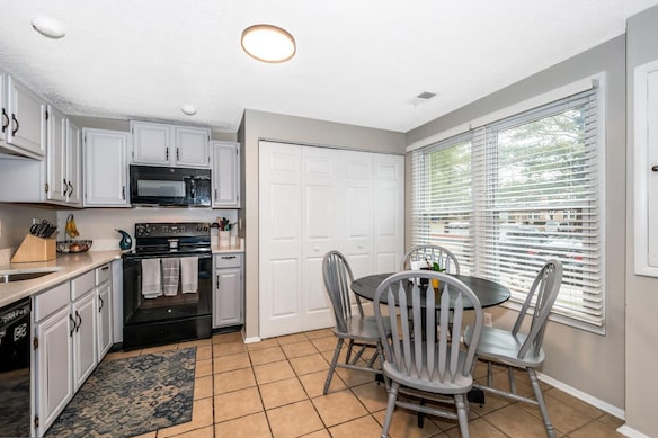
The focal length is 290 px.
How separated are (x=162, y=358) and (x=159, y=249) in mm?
1221

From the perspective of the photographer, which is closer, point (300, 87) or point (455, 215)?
point (300, 87)

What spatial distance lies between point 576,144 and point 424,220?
1.71 metres

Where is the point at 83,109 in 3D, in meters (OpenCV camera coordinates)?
(-2.49, -1.11, 3.06)

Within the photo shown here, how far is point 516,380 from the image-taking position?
2.23 meters

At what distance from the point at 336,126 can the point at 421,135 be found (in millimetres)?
1054

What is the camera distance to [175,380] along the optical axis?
2.35 metres

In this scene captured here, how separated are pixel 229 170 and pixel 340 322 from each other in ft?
7.83

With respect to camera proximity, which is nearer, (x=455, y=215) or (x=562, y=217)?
(x=562, y=217)

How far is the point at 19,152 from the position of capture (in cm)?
218

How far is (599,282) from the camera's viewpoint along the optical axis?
190 cm

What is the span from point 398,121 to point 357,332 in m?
2.44

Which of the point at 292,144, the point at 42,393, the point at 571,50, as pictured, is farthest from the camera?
the point at 292,144

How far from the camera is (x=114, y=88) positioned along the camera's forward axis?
8.42 ft

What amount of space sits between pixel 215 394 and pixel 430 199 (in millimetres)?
2850

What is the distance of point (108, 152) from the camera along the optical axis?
318cm

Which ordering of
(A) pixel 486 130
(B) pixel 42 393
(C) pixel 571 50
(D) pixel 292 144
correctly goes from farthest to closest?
(D) pixel 292 144
(A) pixel 486 130
(C) pixel 571 50
(B) pixel 42 393

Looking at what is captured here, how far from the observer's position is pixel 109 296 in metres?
2.82

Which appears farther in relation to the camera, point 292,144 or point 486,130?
point 292,144

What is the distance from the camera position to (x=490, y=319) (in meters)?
2.63

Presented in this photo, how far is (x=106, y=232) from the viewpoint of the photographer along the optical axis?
3.42 metres

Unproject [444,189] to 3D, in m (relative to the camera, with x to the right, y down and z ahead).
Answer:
(1.29, -0.32, 3.25)

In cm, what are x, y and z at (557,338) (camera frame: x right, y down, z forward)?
(171, 89, 214)
